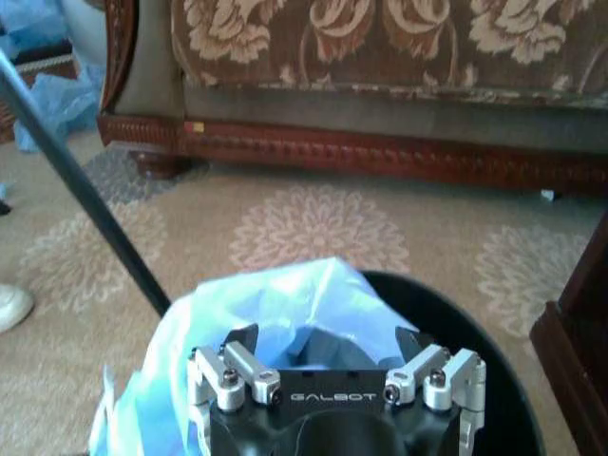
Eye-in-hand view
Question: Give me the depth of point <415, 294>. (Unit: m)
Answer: Roughly 0.340 m from the viewpoint.

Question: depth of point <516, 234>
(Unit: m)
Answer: Approximately 0.836 m.

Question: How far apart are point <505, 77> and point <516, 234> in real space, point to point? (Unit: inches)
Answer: About 13.6 in apart.

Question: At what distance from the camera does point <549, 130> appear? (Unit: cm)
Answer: The depth is 77.1 cm.

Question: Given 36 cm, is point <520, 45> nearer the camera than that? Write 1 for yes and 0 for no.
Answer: 0

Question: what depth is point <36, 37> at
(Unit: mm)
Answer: Estimated at 1104 mm.

